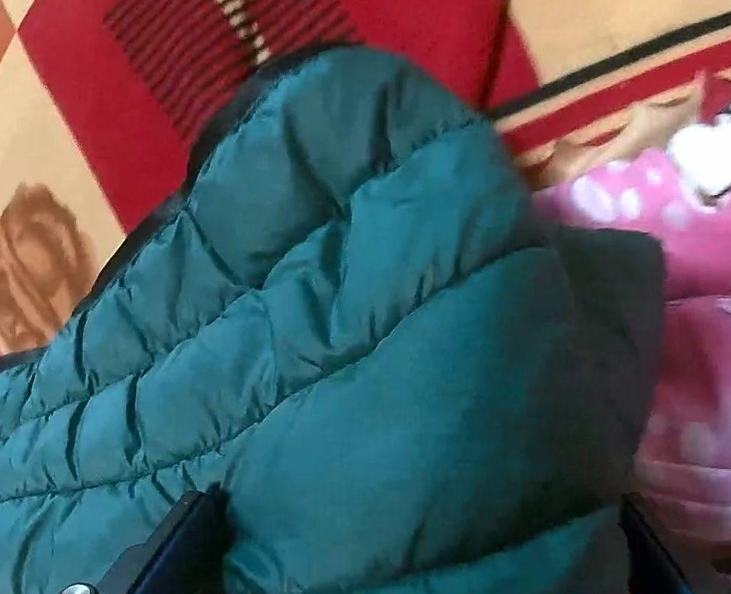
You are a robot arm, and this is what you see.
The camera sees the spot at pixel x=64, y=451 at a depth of 14.1 centimeters.
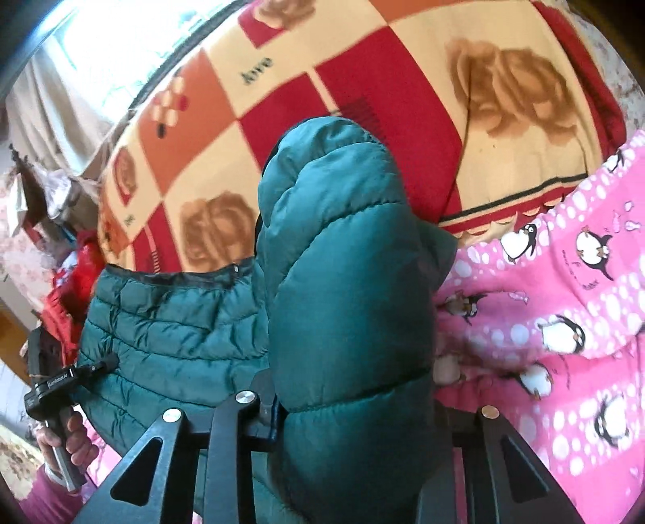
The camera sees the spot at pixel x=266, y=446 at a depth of 6.4 centimeters.
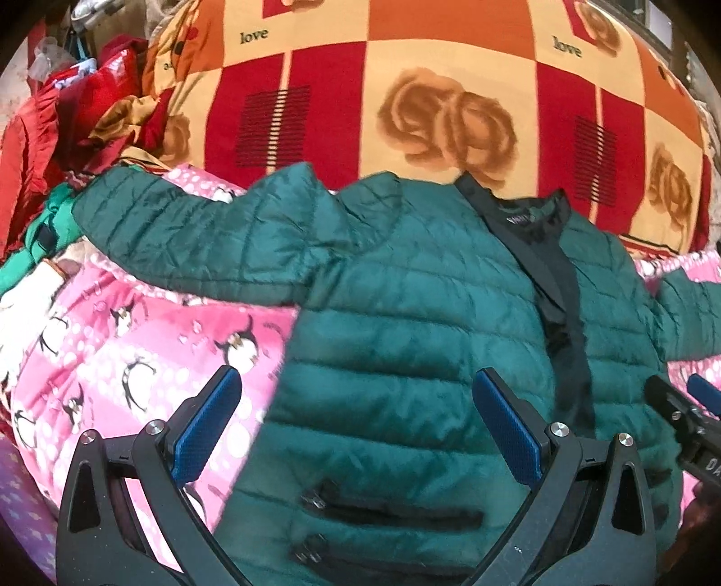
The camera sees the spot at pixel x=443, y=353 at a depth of 19.0 centimeters.
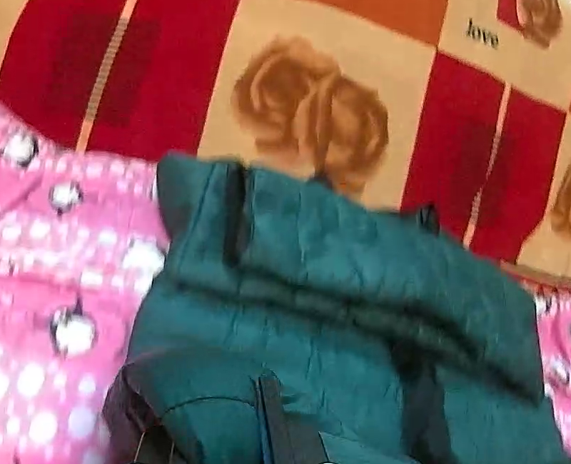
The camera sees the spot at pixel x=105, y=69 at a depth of 47.4 centimeters.
